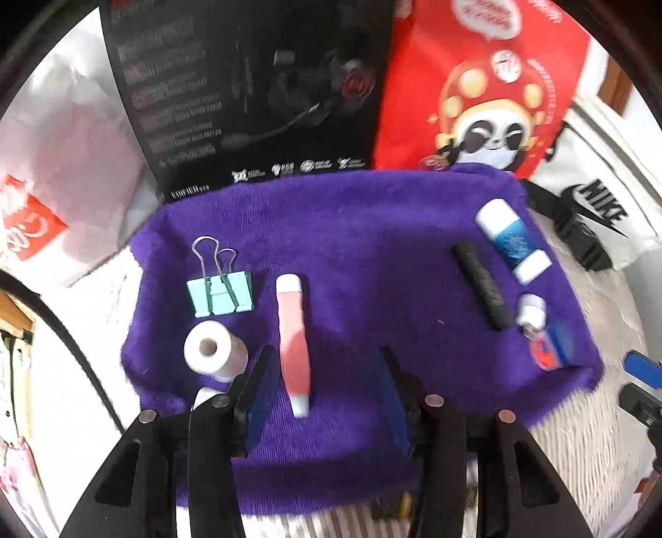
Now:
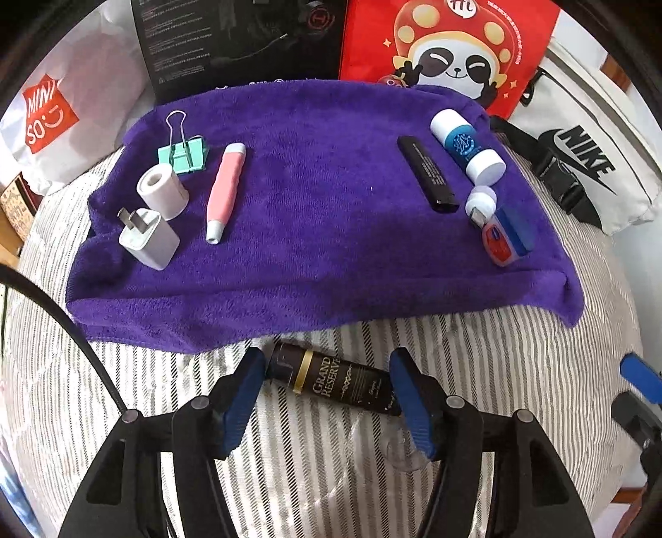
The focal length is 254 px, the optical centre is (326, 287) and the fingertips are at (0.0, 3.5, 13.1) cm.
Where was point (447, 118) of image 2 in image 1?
[496, 211]
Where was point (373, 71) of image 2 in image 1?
[415, 152]
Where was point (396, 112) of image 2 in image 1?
[445, 204]
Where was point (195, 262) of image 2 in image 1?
[283, 433]
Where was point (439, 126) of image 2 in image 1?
[488, 221]
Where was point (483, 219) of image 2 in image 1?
[533, 332]
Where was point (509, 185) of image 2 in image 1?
[551, 282]
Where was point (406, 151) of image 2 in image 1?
[462, 261]
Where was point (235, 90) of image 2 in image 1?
[265, 188]
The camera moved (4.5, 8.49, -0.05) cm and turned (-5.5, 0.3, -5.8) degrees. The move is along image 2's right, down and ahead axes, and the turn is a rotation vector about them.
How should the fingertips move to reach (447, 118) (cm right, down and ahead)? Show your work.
Same point in image 1: (496, 211)
Lens distortion: too large to triangulate
Depth ≈ 17.1 cm
Right of the camera ≈ 10.7 cm
Down from the camera ≈ -15.1 cm
Offset = (right, down, depth) - fingertips = (10.7, -15.1, 17.1) - (0.0, 3.5, 13.1) = (10.7, -18.6, 4.0) cm
Between the fingers? no
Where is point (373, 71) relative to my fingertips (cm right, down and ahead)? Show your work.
Same point in image 1: (415, 152)
Lens distortion: significant, but it mostly cancels in the depth
With the camera's turn undone = (415, 152) rotated by (5.5, -0.3, 5.8) degrees = (434, 130)
Parallax in x = 434 - 373 = 61 px
Pixels from centre = 434 - 326 = 108 px
Depth = (focal length × move right - pixels from centre × move ahead) / parallax = (254 × 4.5 - 108 × (-0.05)) / 61 = (1143 - (-5.4)) / 61 = 1148.4 / 61 = 18.8 cm
Right of the camera ≈ 4.8 cm
Down from the camera ≈ -22.2 cm
Offset = (right, down, depth) - fingertips = (4.8, -22.2, 18.8) - (0.0, 3.5, 13.1) = (4.8, -25.7, 5.7) cm
Between the fingers? no
